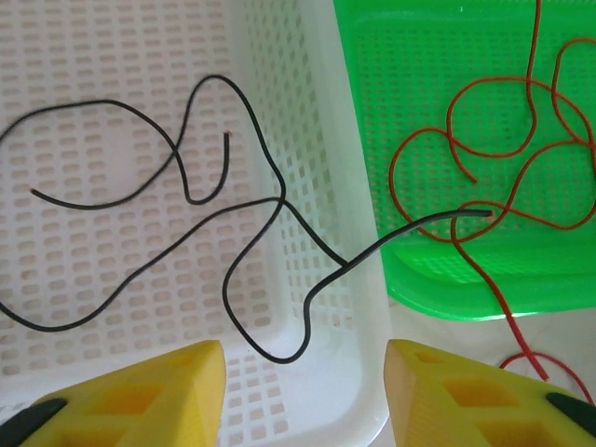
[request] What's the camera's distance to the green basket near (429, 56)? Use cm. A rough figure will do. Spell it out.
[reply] Twenty-nine centimetres.
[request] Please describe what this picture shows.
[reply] The picture shows a white basket holding black cable beside a green basket holding red cable, with yellow and black gripper fingers at the lower edge.
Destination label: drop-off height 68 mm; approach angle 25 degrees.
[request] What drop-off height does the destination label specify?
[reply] 68 mm
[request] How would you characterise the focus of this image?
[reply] Slightly soft, but generally clear
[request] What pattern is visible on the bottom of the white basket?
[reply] The bottom of the white basket has a regular grid of small holes.
